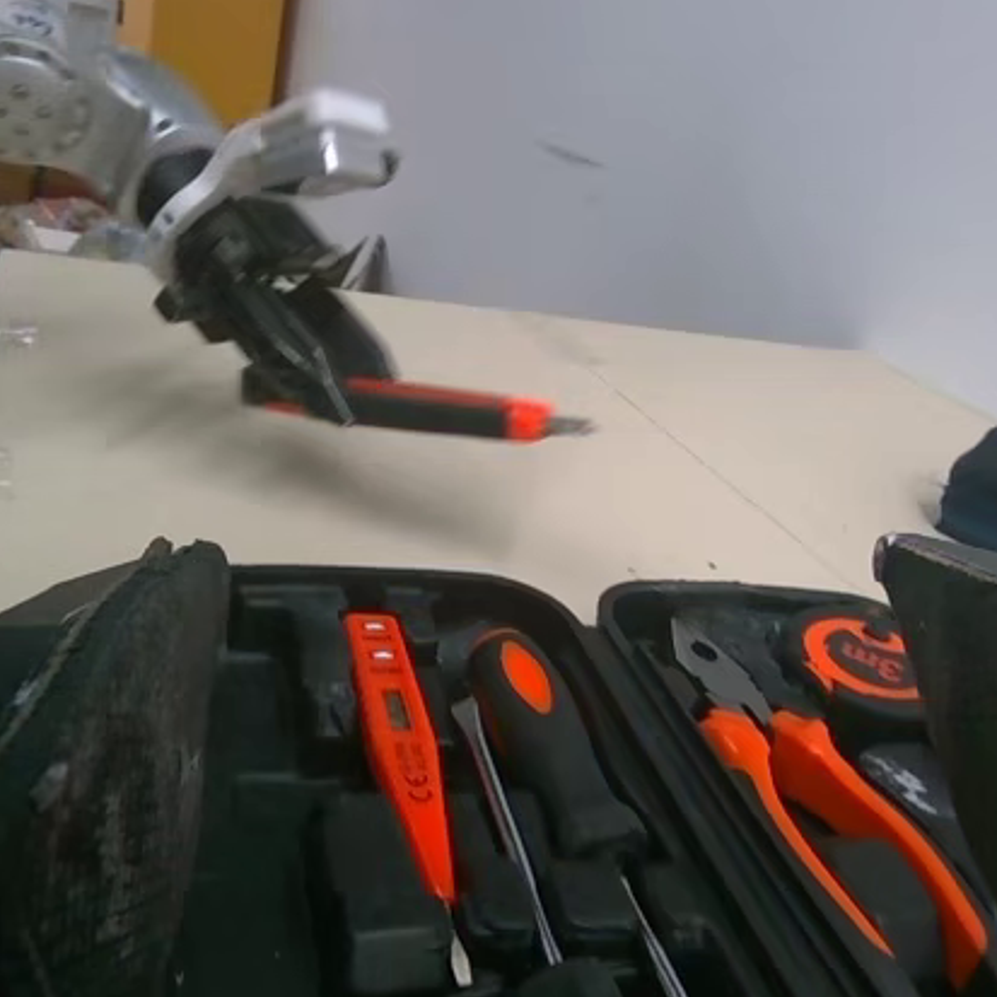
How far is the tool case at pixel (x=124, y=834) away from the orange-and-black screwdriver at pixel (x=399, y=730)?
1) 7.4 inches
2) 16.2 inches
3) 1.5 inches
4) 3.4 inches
1) 7.4 inches
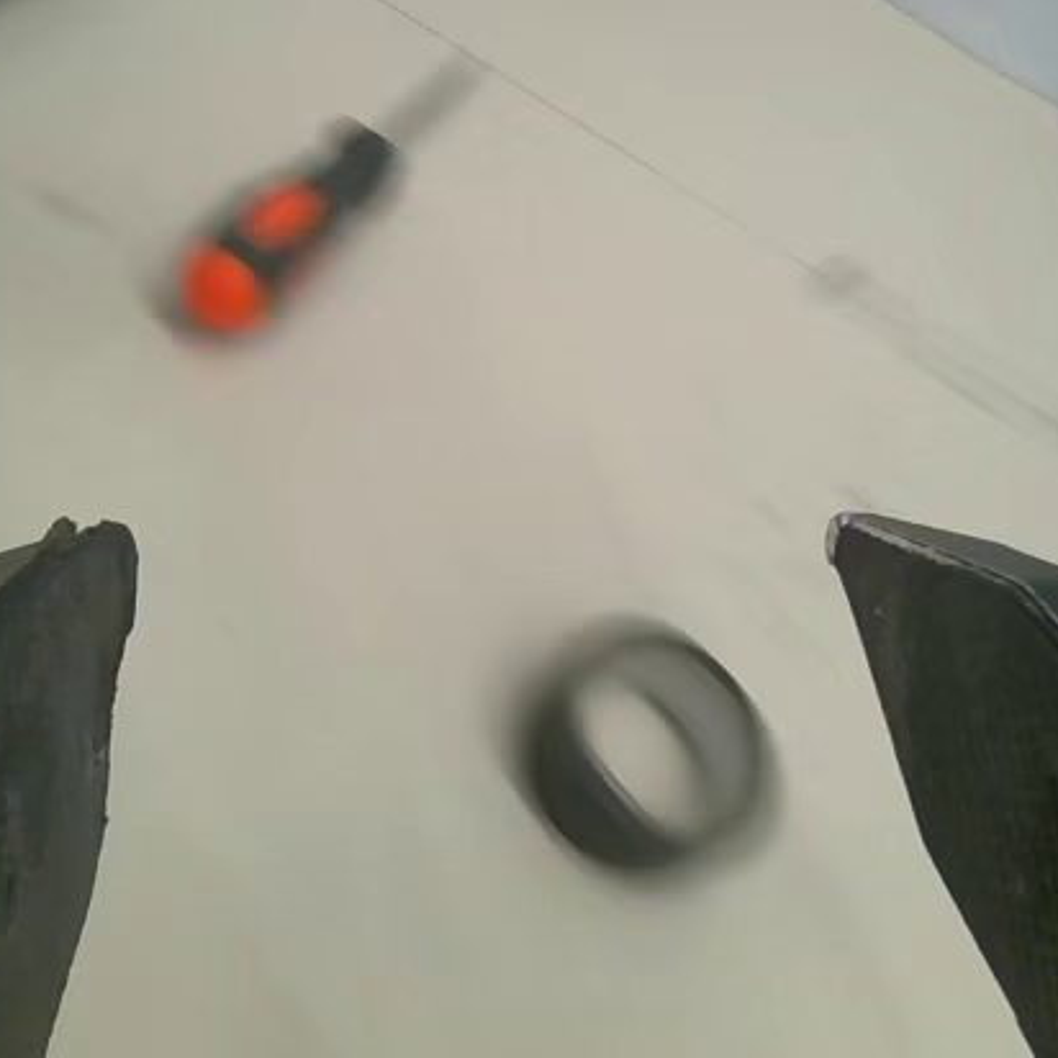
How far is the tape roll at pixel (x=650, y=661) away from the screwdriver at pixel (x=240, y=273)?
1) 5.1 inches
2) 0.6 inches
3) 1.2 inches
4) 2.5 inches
1) 5.1 inches
